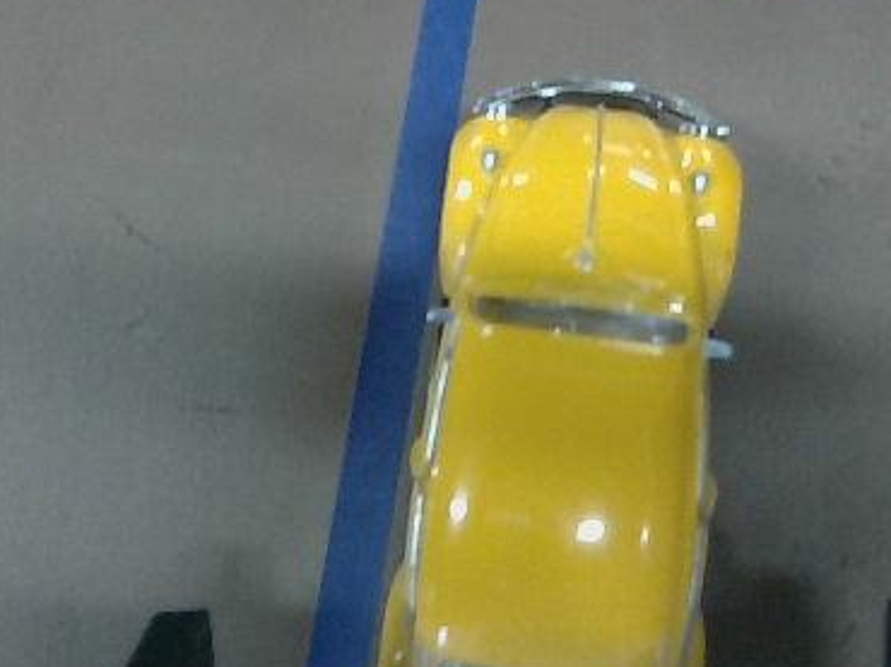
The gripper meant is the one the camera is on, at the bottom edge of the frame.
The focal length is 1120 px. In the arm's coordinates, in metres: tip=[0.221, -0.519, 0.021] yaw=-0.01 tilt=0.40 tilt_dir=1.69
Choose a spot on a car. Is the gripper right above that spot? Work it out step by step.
Car: pixel (540, 639)
Going straight down, the gripper lands at: (540, 640)
Offset right in the image: about 0.000 m
Offset up in the image: about 0.002 m
Image right, in the arm's axes = (cos(yaw), sin(yaw)) = (cos(-0.01), sin(-0.01)) = (1.000, -0.010)
Image up, in the arm's axes = (-sin(yaw), cos(yaw)) = (0.010, 1.000)
Move = offset right * image right + offset up * image up = 0.000 * (1.000, -0.010) + 0.002 * (0.010, 1.000) = (0.000, 0.002) m
Target = tip + move = (0.221, -0.519) + (0.000, 0.002) = (0.221, -0.517) m
Length of the move = sqrt(0.000^2 + 0.002^2) = 0.002 m
Lined up (within 0.02 m)? 0.002 < 0.02, so yes
